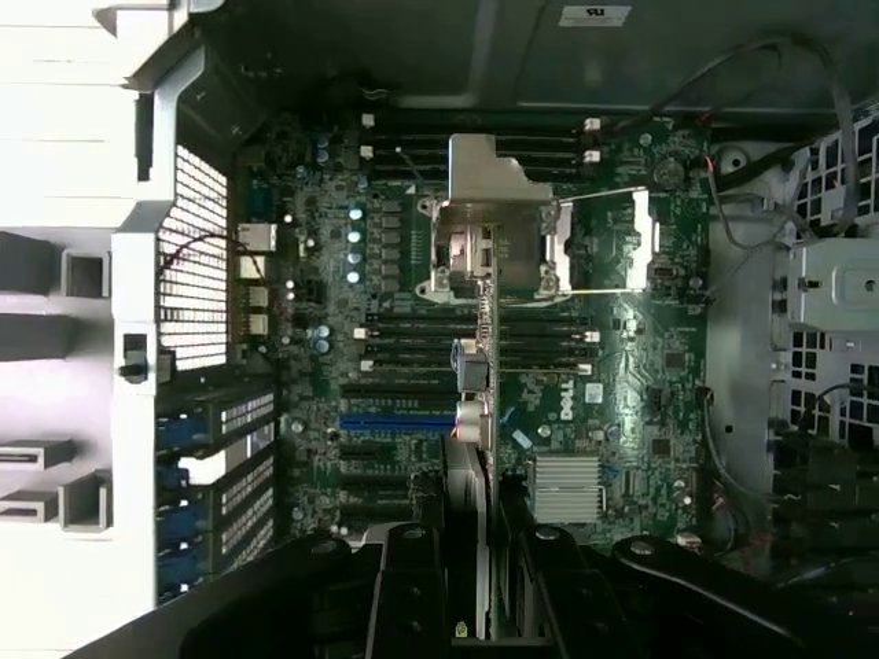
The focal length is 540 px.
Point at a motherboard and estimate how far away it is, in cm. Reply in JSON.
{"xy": [599, 374], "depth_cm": 36.1}
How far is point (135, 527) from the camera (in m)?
0.21
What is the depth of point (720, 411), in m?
0.37
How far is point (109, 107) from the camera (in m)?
0.38
